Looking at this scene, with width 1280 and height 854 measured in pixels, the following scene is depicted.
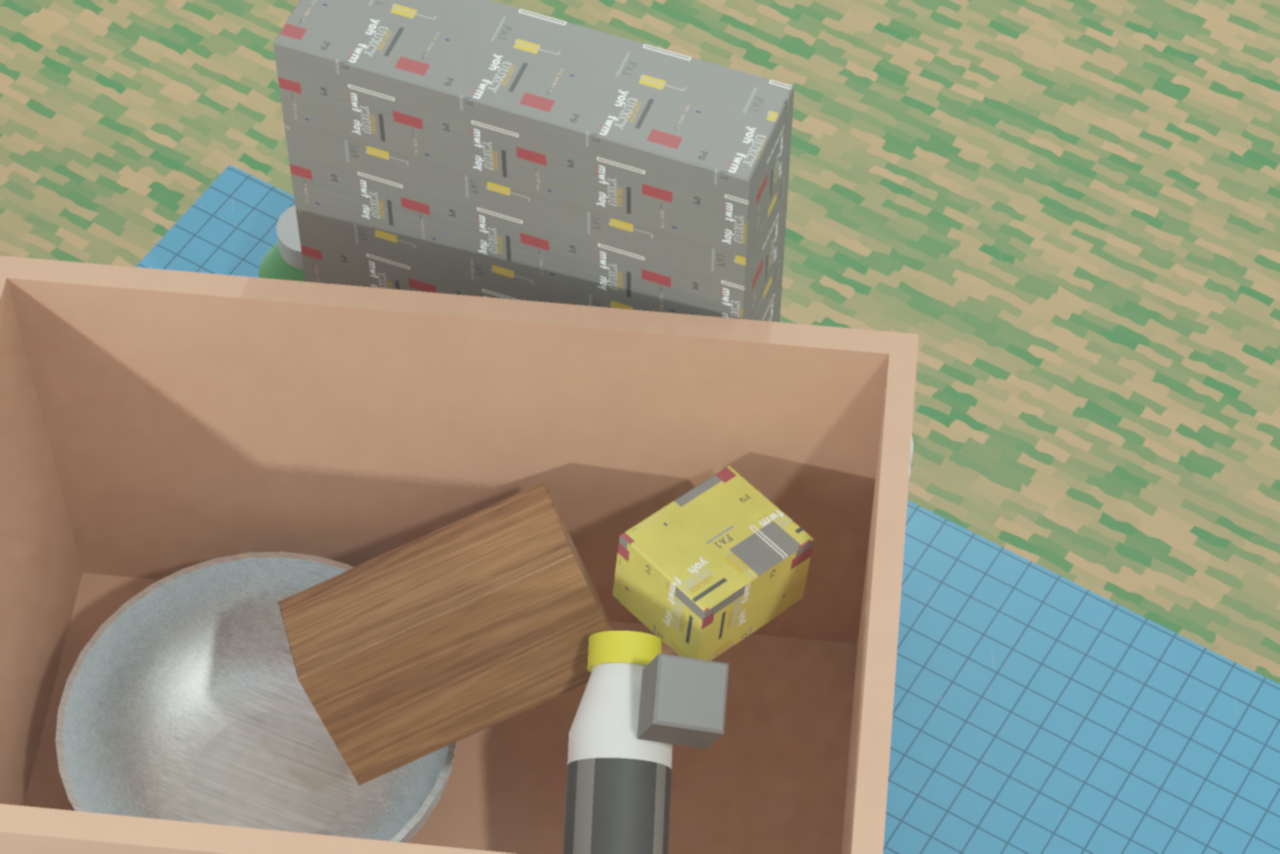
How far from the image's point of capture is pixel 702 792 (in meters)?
1.37

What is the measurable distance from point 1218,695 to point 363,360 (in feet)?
1.38

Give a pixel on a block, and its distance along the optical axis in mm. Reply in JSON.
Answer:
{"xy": [446, 634], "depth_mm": 1273}

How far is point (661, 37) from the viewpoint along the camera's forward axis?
2.47m

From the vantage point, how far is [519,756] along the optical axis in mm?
1382

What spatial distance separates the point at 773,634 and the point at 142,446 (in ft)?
0.97

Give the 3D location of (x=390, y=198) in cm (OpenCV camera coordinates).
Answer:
(-10.2, -9.4, 127.6)

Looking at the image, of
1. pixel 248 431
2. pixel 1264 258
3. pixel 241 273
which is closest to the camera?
pixel 248 431

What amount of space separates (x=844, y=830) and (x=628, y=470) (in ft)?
0.58

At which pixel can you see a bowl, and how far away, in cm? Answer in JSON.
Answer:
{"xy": [222, 714], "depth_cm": 138.8}

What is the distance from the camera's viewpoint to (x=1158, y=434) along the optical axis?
2244mm

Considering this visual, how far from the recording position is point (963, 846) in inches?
53.50

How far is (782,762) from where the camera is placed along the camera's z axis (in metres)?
1.38

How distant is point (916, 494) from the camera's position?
221.3 cm

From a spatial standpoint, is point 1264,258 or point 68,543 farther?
point 1264,258

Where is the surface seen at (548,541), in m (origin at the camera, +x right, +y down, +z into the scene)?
(-0.038, 0.047, 1.278)

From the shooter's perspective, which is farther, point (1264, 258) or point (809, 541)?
point (1264, 258)

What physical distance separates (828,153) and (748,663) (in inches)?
41.12

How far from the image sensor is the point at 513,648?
4.217 feet
